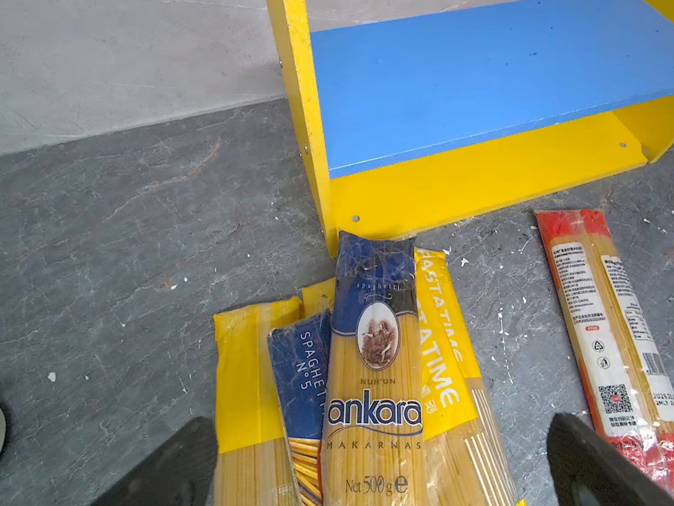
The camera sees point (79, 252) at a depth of 45.7 cm.
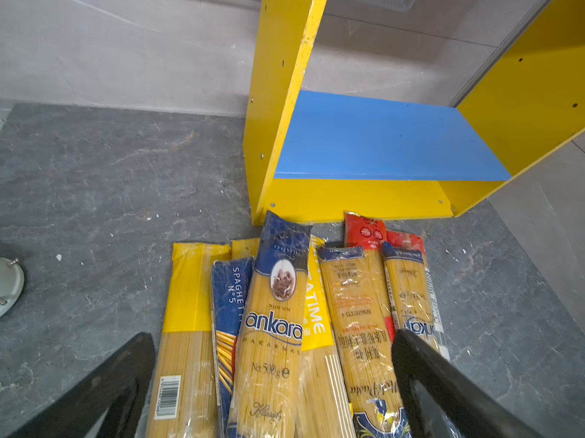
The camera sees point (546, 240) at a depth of 65.2 cm.
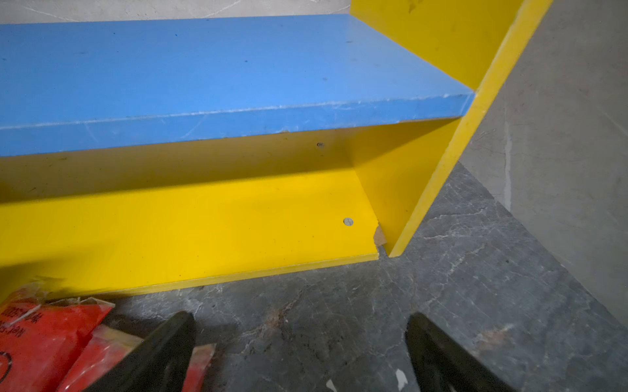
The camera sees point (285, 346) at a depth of 16.1 cm.
